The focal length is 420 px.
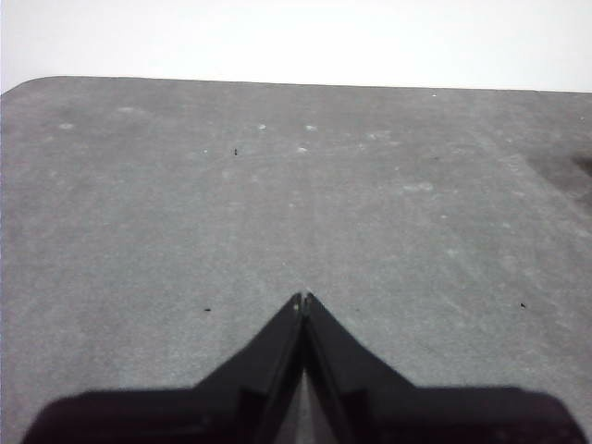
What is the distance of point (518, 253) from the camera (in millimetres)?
347

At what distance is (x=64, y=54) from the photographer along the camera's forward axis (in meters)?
0.665

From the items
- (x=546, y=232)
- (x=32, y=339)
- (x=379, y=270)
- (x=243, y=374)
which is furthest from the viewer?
(x=546, y=232)

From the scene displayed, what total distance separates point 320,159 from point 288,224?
136mm

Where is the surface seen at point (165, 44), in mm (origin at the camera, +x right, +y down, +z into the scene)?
(-218, -281, 666)

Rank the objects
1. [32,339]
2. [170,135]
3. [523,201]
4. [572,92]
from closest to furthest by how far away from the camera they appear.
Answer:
[32,339], [523,201], [170,135], [572,92]

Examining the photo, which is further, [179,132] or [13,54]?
[13,54]

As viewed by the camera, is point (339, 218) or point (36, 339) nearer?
point (36, 339)

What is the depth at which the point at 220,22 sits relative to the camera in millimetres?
653

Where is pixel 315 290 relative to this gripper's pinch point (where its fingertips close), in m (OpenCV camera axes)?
(0.009, 0.022, 0.166)

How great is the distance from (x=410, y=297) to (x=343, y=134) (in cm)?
29.3

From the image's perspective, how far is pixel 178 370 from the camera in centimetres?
24.0

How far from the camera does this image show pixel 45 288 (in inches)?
11.32

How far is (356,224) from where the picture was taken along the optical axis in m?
0.371

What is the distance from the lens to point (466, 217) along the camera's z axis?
0.389m

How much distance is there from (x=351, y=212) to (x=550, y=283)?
16.6 centimetres

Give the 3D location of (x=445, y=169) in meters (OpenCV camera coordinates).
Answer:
(0.159, -0.059, 0.470)

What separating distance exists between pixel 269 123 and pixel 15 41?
1.437 ft

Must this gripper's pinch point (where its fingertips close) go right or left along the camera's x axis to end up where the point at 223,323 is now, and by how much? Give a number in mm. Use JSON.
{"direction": "left", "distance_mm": 51}

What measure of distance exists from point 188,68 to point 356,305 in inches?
21.77

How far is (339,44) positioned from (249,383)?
0.683m

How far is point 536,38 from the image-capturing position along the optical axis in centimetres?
69.0

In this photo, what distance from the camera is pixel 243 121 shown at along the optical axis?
21.95 inches

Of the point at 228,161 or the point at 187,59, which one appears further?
the point at 187,59

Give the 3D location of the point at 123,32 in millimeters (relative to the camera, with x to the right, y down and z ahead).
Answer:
(-278, -294, 653)

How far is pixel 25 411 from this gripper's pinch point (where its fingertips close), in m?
0.178

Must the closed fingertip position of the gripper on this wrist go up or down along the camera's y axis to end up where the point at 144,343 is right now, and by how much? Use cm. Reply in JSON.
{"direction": "down", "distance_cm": 4.6}
